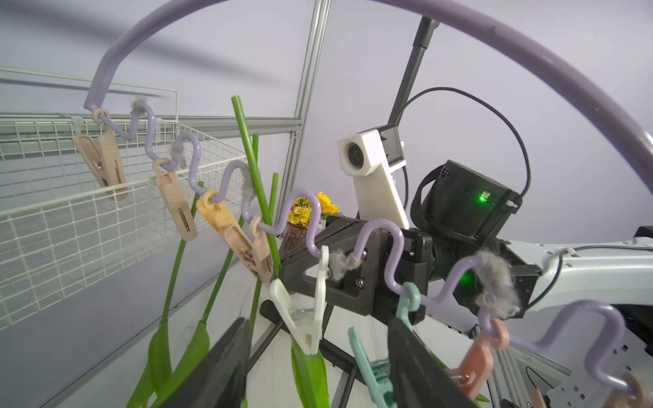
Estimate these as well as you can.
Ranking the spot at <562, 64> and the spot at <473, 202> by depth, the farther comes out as the spot at <473, 202>.
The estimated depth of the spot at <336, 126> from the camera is seventy-two centimetres.
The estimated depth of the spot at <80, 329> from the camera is thirty-six centimetres.
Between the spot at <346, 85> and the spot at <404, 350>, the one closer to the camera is the spot at <404, 350>.
